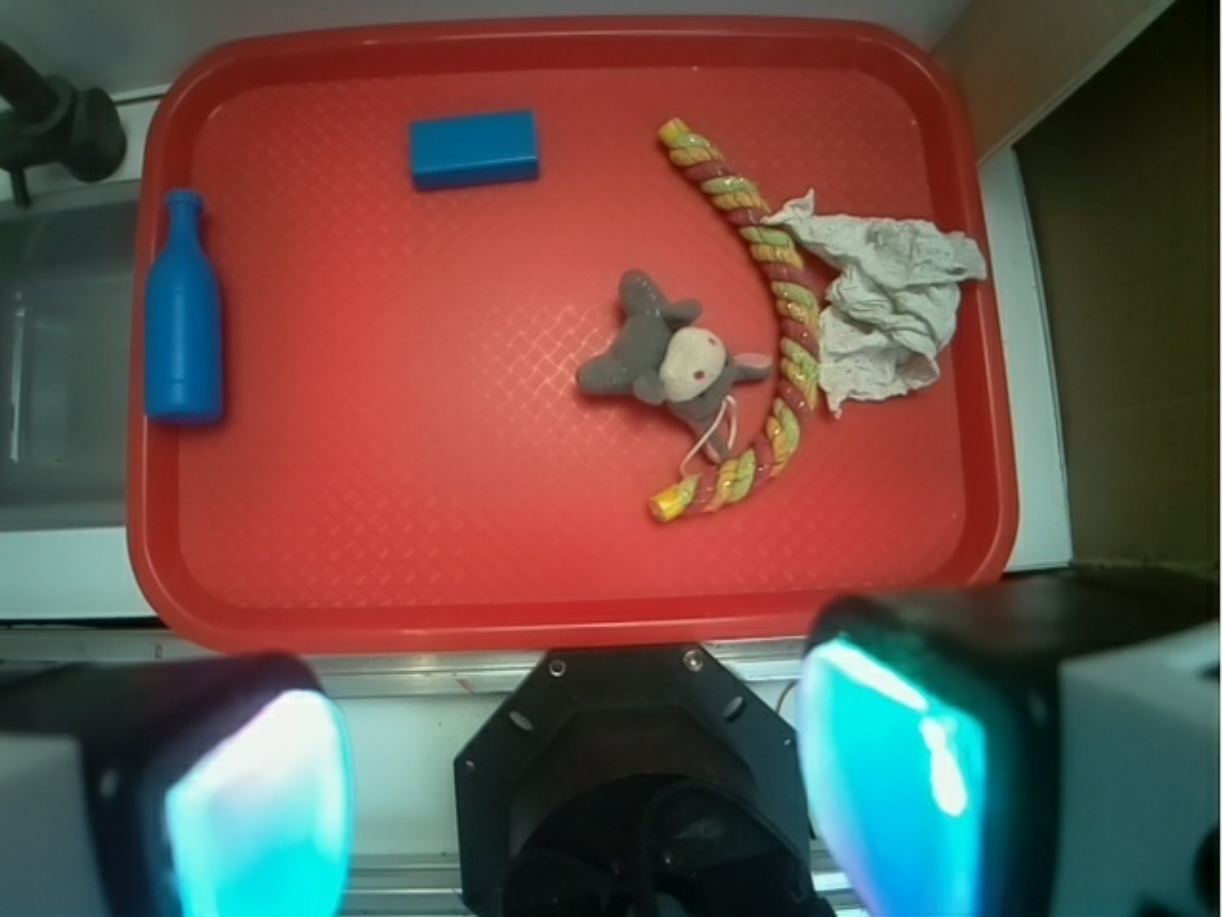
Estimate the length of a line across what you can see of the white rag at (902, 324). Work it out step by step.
Physical size ≈ 8.4 cm
Opposite edges: (866, 218), (923, 386)
Size in the image = √((923 - 866)² + (386 - 218)²) = 177 px
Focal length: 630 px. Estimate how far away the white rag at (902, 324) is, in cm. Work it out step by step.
Depth = focal length × physical size / size in the image = 630 × 8.4 / 177 = 29.9 cm
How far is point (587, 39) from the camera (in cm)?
29.7
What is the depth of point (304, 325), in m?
0.298
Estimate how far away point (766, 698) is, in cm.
29.0
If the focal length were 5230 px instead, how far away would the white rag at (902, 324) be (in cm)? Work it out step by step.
Depth = focal length × physical size / size in the image = 5230 × 8.4 / 177 = 248.2 cm
